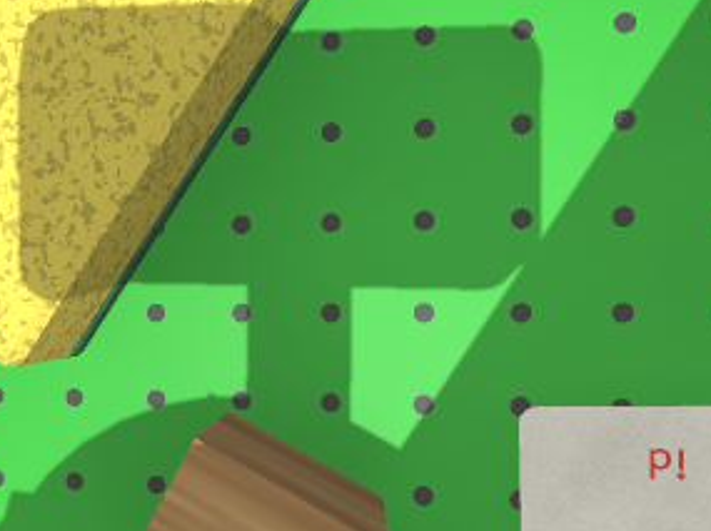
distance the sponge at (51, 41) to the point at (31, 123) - 1.3 centimeters
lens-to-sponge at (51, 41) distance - 11.8 centimeters
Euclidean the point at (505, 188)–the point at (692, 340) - 4.1 centimeters
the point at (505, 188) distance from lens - 14.9 centimeters
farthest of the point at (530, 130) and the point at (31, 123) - The point at (530, 130)
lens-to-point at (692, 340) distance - 14.7 centimeters
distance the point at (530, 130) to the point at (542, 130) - 0.2 centimeters
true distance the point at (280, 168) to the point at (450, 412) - 5.5 centimeters
